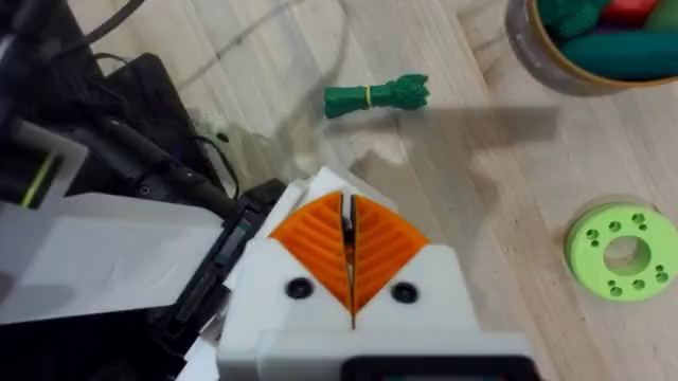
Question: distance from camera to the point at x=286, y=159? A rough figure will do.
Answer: Around 41 centimetres.

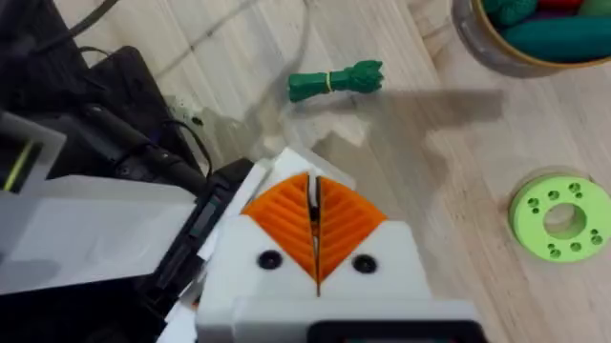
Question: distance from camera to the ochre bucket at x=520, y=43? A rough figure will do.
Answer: Around 27 centimetres.

